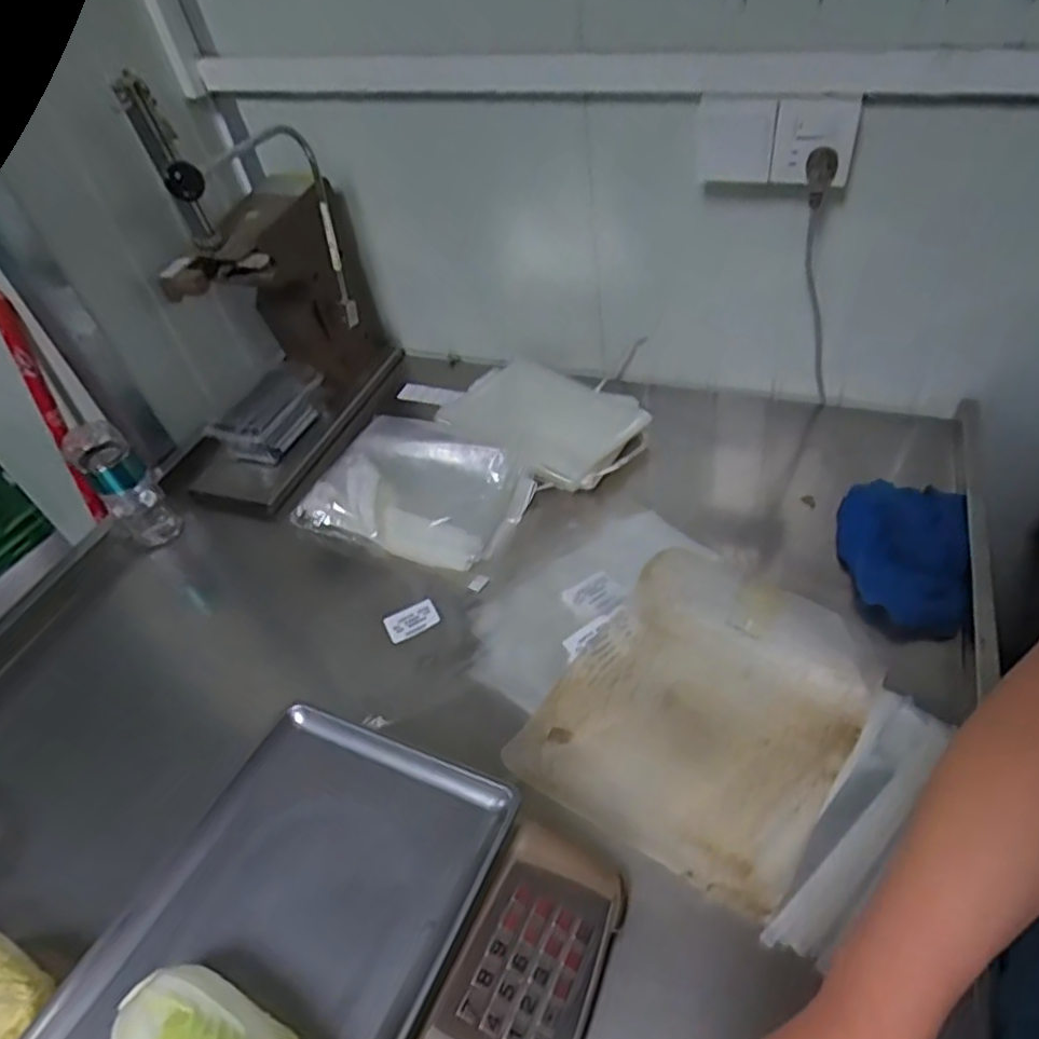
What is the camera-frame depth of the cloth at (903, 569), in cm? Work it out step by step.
Edges: (903, 487), (903, 639)
True size across the view ~ 17.1 cm
Size in the image = 639 - 487 = 152 px
Focal length ~ 710 px
Distance = focal length * true size / size in the image = 710 * 17.1 / 152 = 79.9 cm
